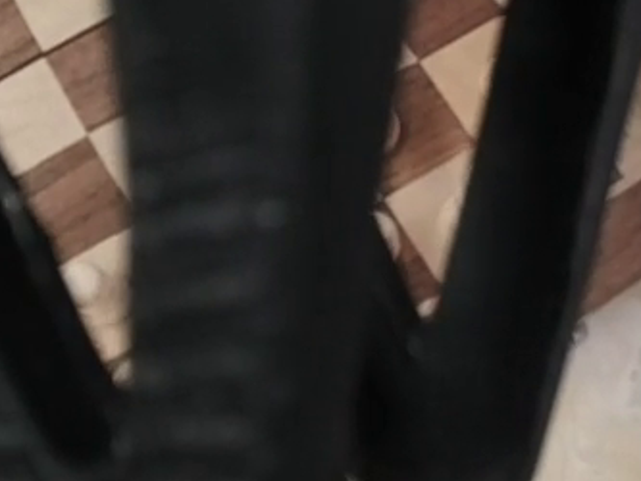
Say whether point (514, 410) is located less than 11 cm from the camera that shot this. Yes
What is the depth value of point (487, 133)? (Unit: cm) Roughly is fine. Tell me briefly. I'd say 8 cm.
Not the pixel distance, the real one: how far is point (487, 133) from point (628, 331)? (Unit: cm) Roughly is fine. Tell me briefly. Approximately 22 cm.
I'd like to know which is nearer the camera: point (99, 114) or point (538, 326). Tell me briefly. Closer: point (538, 326)
If you measured from the camera, how much farther would point (409, 224) be than point (343, 170)? (Unit: cm) Roughly is fine. Tell me briefly. It's 22 cm deeper.
How far is point (538, 326) to point (99, 114)? (Unit: cm) Roughly is fine. Tell me briefly. Somewhere around 21 cm.
